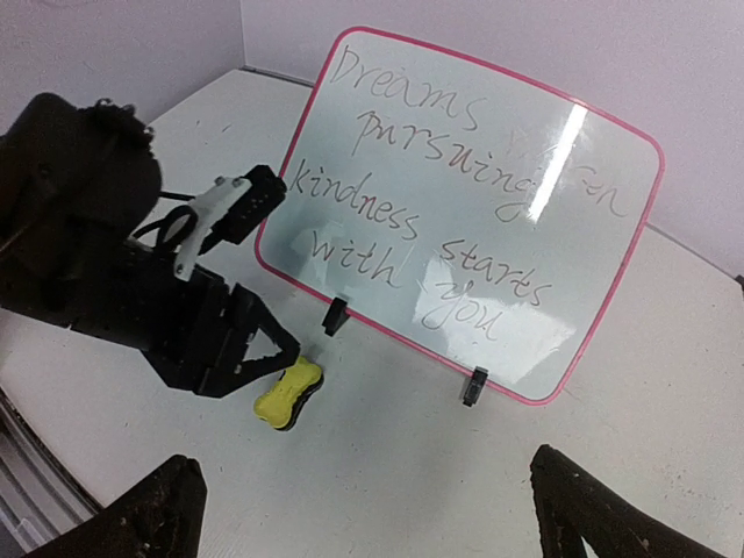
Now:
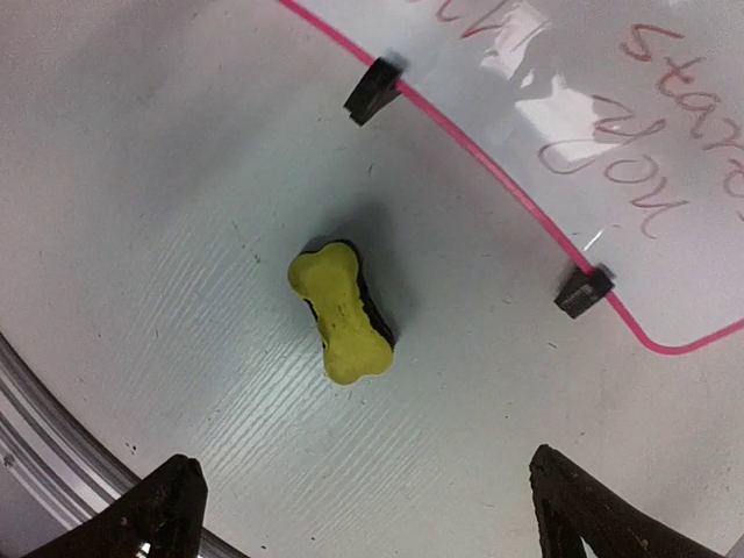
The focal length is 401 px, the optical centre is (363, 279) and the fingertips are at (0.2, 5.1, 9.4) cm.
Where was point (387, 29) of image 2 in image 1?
[337, 283]
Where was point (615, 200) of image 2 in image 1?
[467, 329]
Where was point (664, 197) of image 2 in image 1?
[489, 315]
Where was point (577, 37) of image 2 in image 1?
[420, 261]
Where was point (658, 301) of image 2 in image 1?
[518, 373]
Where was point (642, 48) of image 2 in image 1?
[449, 254]
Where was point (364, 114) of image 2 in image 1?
[333, 330]
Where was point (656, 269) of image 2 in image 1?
[506, 355]
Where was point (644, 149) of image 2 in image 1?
[469, 298]
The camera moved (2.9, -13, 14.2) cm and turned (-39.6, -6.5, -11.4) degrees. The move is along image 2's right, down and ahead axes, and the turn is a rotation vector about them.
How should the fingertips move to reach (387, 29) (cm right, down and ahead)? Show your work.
Match in image 1: (337, 283)
Lens distortion: too large to triangulate
Estimated depth ≈ 16.5 cm
Right of the camera ≈ 1.1 cm
Down from the camera ≈ -11.9 cm
Offset = (right, down, depth) - fingertips = (1.1, -11.9, 16.5) - (0.2, 5.1, 9.4) = (0.9, -17.0, 7.1) cm
Between the fingers? no
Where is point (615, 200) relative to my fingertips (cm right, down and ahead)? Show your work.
Match in image 1: (467, 329)
Lens distortion: too large to triangulate
Estimated depth ≈ 16.0 cm
Right of the camera ≈ 11.8 cm
Down from the camera ≈ -3.7 cm
Offset = (right, down, depth) - fingertips = (11.8, -3.7, 16.0) - (0.2, 5.1, 9.4) = (11.6, -8.8, 6.6) cm
Between the fingers? no
